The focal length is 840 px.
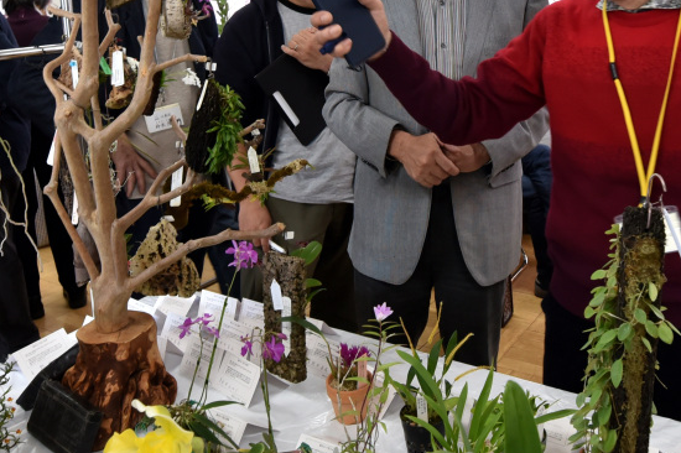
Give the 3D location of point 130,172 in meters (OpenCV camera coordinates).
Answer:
(-0.62, -0.16, 2.42)

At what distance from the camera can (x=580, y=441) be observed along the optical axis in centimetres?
105

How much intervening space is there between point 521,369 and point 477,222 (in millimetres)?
1505

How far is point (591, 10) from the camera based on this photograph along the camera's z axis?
156cm

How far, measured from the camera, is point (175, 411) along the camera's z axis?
126 centimetres

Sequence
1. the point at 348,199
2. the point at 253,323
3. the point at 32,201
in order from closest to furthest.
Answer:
the point at 253,323
the point at 348,199
the point at 32,201

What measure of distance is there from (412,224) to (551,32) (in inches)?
20.5

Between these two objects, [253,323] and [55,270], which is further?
[55,270]

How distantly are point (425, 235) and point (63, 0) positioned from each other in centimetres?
121

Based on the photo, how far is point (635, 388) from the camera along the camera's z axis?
0.91 meters

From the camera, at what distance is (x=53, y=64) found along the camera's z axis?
4.12 feet

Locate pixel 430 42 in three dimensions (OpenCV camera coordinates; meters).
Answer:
(0.20, -0.42, 1.88)

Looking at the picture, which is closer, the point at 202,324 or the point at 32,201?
the point at 202,324

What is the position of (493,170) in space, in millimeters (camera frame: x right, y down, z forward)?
(334, -126, 1860)

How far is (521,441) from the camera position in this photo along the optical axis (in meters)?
0.83

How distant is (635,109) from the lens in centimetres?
147

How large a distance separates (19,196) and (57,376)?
2280mm

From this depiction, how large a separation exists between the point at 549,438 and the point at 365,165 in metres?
0.88

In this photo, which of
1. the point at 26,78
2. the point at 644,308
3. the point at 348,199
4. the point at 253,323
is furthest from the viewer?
the point at 26,78

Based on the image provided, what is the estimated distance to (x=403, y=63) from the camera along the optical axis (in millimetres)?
1579

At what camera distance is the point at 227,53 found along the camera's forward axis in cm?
222

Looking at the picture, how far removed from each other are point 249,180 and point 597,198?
25.4 inches

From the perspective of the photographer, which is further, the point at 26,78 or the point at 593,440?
the point at 26,78
